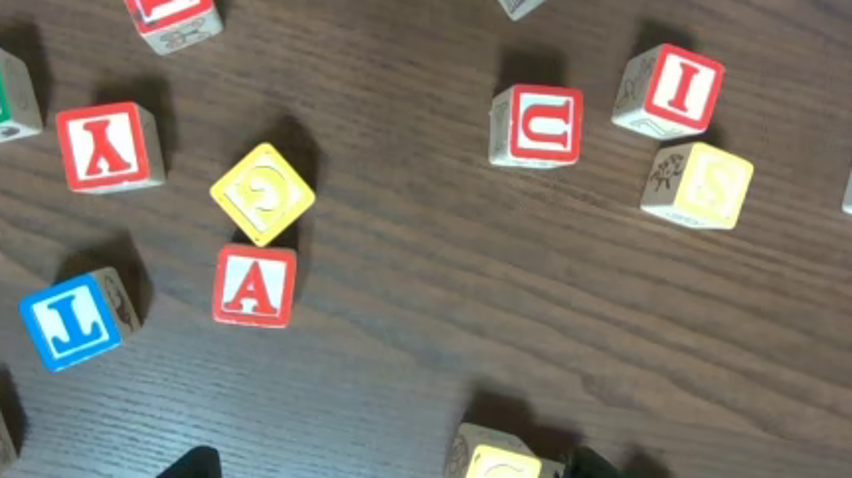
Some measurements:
Planning a pinch grasp on the plain yellow-faced cube at (259, 194): how wide is it? Reply in plain English. About 2.9 cm, judging by the image.
is the blue block at (68, 317) thinner than 4.1 cm across Yes
How far does the blue block at (68, 317) lie from the point of view of this shot? Reply in plain English. I'd estimate 24.3 cm.
